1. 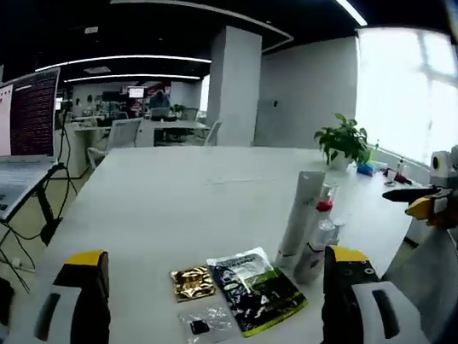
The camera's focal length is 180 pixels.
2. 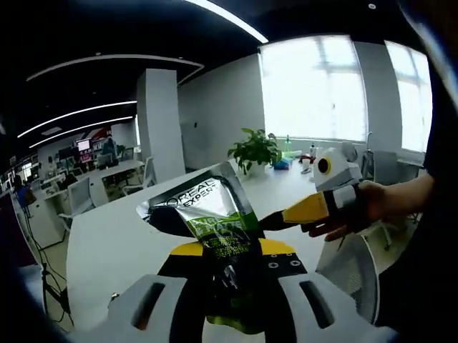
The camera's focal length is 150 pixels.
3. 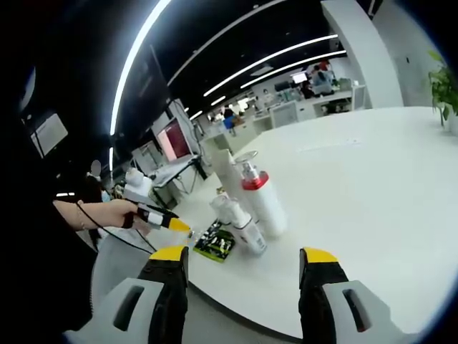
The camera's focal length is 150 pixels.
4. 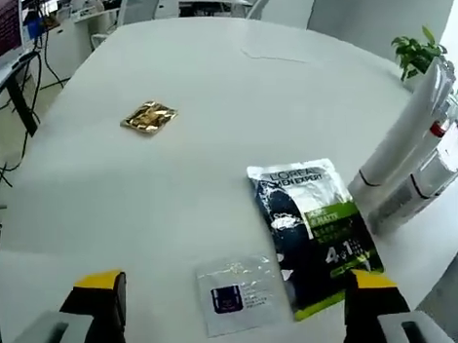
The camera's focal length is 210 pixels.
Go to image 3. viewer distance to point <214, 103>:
198.2 in
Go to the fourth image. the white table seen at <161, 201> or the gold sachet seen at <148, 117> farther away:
the gold sachet
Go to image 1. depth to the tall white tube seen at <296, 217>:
10.3 in
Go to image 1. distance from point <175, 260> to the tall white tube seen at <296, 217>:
8.7 in
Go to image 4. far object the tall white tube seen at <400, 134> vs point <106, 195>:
point <106, 195>
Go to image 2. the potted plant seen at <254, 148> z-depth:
40.3 in
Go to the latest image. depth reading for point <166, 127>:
10.2 in
